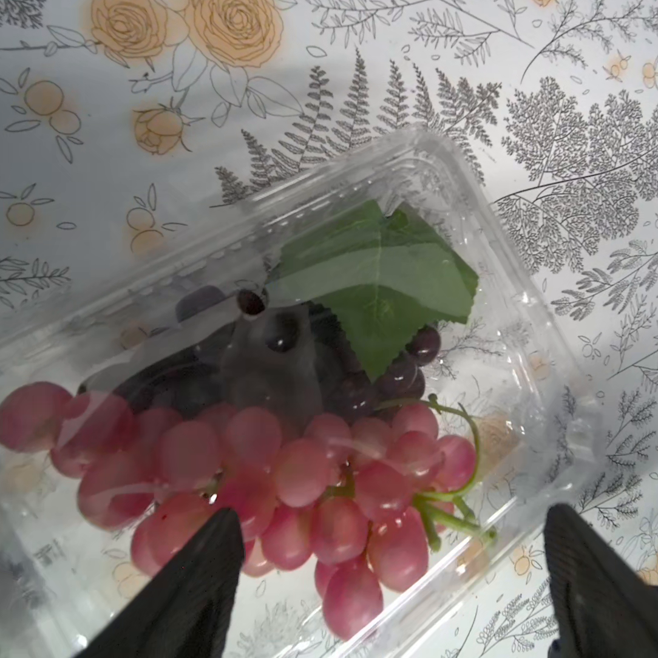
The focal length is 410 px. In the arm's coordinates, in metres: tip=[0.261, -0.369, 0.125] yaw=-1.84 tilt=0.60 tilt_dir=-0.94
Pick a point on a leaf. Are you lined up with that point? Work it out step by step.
Leaf: at (282, 105)
Spot straight below the gripper: (299, 403)
Error right in the picture ≈ -0.009 m
Error up in the picture ≈ 0.129 m
Picture right, in the arm's axes = (cos(yaw), sin(yaw)) = (cos(-1.84), sin(-1.84)) = (-0.266, -0.964)
Picture up, in the arm's axes = (-sin(yaw), cos(yaw)) = (0.964, -0.266)
Move = error right × picture right + error up × picture up = -0.009 × (-0.266, -0.964) + 0.129 × (0.964, -0.266) = (0.127, -0.026) m
Goal = tip + move = (0.261, -0.369) + (0.127, -0.026) = (0.388, -0.395) m
Distance to move = √(0.127² + (-0.026)²) = 0.130 m
Lined up (within 0.02 m)? 0.130 ≥ 0.02, so no
